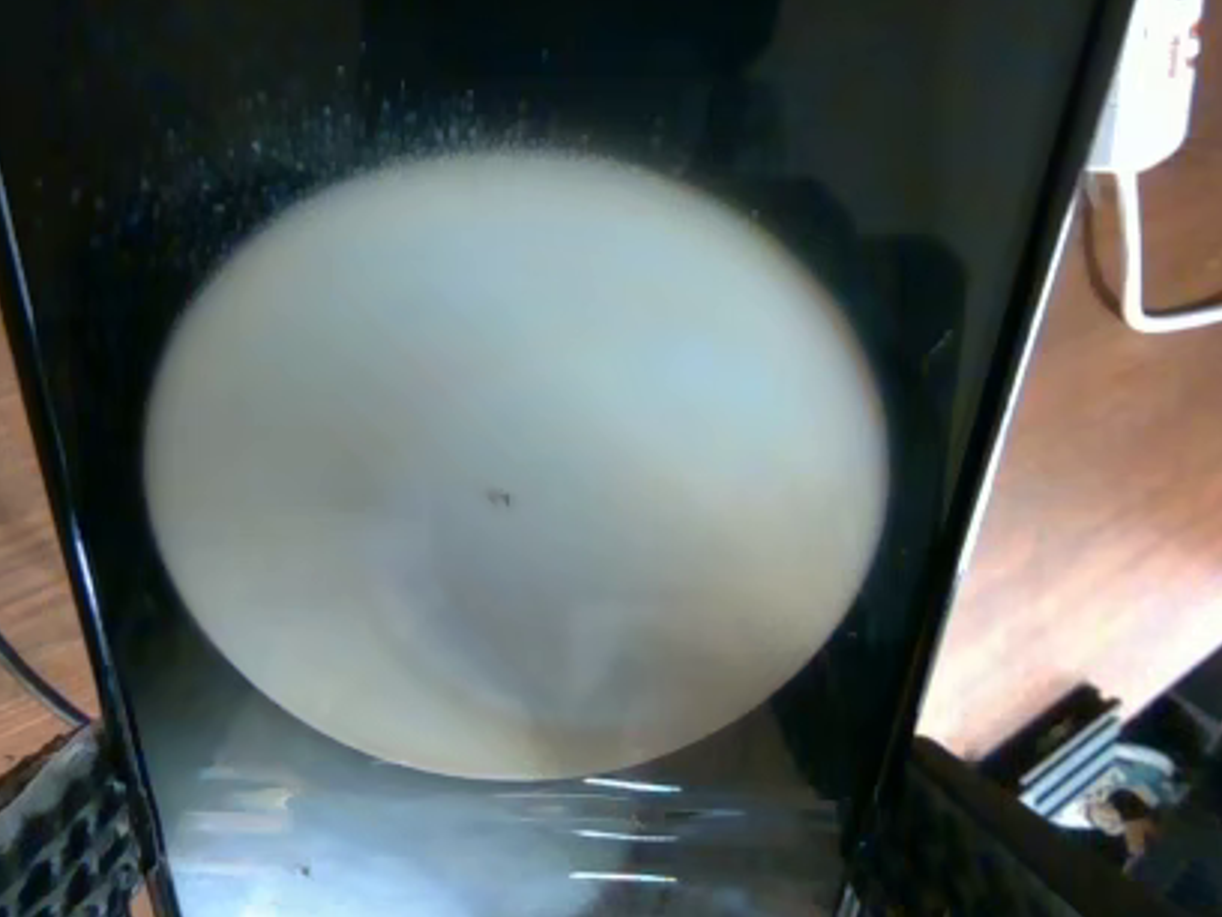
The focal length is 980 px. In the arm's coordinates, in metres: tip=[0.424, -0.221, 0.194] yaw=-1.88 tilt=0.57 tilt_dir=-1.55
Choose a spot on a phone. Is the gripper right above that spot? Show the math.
Phone: pixel (816, 61)
Going straight down, the gripper lands at: (512, 783)
Offset right in the image ≈ 0.008 m
Offset up in the image ≈ 0.066 m
Image right, in the arm's axes = (cos(yaw), sin(yaw)) = (cos(-1.88), sin(-1.88)) = (-0.304, -0.953)
Image up, in the arm's axes = (-sin(yaw), cos(yaw)) = (0.953, -0.304)
Move = offset right × image right + offset up × image up = 0.008 × (-0.304, -0.953) + 0.066 × (0.953, -0.304) = (0.060, -0.028) m
Target = tip + move = (0.424, -0.221) + (0.060, -0.028) = (0.484, -0.249) m
Distance to move = √(0.060² + (-0.028)²) = 0.066 m
Lined up (within 0.02 m)? 0.066 ≥ 0.02, so no
